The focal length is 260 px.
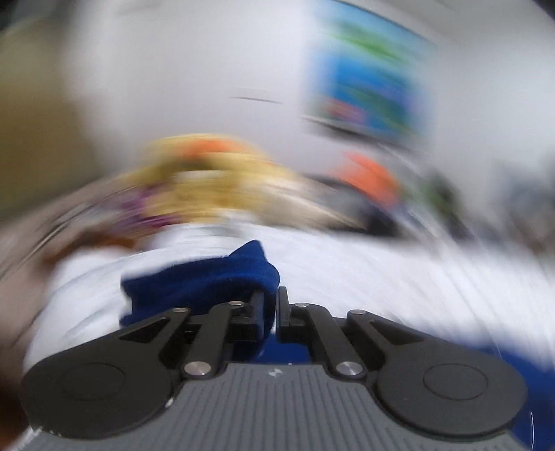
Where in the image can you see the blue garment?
(207,281)

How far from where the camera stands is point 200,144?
78.9cm

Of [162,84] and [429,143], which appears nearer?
[162,84]

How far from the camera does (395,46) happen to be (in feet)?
6.253

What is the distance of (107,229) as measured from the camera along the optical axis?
0.581 m

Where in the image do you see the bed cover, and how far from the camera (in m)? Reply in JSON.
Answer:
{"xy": [381, 271], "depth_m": 0.548}

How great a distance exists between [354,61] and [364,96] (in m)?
0.356

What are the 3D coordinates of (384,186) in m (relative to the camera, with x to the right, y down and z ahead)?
(0.662, -0.280, 1.448)

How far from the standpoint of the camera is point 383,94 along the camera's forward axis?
206.7 centimetres

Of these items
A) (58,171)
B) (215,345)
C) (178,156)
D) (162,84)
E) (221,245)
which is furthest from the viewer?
(162,84)

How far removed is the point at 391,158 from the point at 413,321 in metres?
2.302

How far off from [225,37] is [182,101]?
2.215 feet

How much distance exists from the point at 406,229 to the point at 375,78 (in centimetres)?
196.5

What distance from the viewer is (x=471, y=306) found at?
40.8cm

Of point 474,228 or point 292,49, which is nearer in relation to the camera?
point 292,49

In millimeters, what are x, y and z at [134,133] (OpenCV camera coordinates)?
(-1147, -811, 1793)

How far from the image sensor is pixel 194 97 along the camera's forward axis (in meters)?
1.817

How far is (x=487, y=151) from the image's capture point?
188.8 centimetres

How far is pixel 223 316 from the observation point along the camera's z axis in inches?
3.56
